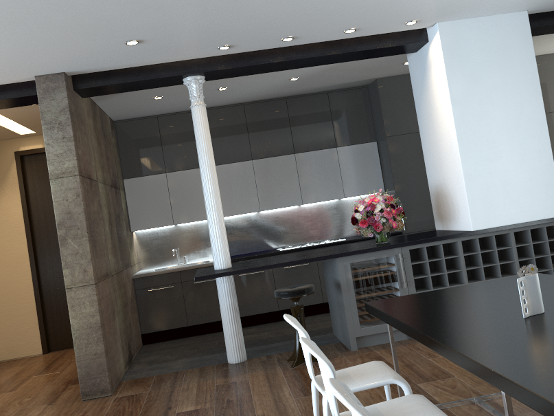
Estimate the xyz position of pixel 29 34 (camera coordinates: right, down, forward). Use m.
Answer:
(-1.83, -1.29, 4.46)

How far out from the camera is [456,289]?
3.98 metres

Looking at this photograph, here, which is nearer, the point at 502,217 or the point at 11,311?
the point at 502,217

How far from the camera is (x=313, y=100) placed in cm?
853

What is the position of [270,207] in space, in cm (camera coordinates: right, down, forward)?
(-10, -1, 843)

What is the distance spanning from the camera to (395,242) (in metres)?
6.03

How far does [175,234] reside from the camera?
8653 millimetres

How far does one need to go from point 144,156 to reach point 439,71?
4.12 meters

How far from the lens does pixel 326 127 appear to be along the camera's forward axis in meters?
8.53

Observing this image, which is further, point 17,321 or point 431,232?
point 17,321

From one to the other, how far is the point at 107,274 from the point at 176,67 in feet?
7.22

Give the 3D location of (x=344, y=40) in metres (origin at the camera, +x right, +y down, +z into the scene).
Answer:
(0.68, -1.69, 6.14)

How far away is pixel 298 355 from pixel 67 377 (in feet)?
8.94

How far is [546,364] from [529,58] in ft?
15.2

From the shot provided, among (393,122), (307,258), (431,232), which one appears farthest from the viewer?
(393,122)

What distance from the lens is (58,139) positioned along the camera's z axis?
219 inches

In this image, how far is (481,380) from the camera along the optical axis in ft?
14.4

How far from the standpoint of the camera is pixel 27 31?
4.39 m

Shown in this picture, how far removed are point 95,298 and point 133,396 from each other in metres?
0.93

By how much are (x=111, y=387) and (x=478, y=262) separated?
370 centimetres

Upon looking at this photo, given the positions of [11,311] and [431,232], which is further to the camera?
[11,311]

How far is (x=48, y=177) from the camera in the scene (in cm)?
847

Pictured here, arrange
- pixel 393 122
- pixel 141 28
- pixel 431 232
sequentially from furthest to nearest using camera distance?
pixel 393 122
pixel 431 232
pixel 141 28
